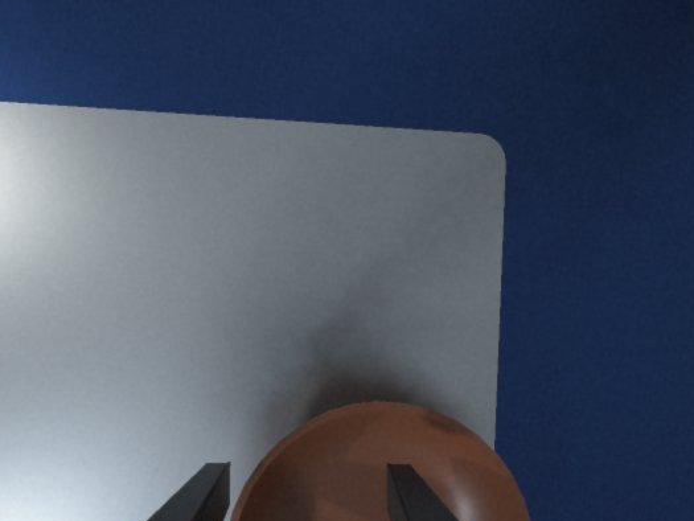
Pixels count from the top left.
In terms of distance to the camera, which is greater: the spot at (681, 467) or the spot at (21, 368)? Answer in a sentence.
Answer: I think the spot at (681, 467).
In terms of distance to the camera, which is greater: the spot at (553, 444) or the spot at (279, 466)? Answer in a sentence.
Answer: I think the spot at (553, 444).
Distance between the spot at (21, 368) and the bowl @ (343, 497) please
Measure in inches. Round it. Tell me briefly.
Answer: Best guess: 6 in.
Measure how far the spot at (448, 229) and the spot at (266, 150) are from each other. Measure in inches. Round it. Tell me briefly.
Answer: approx 3 in
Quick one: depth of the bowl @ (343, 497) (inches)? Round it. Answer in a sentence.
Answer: I'd say 7 in.
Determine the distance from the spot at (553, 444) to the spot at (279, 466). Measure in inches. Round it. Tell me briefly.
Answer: About 5 in, straight-line.
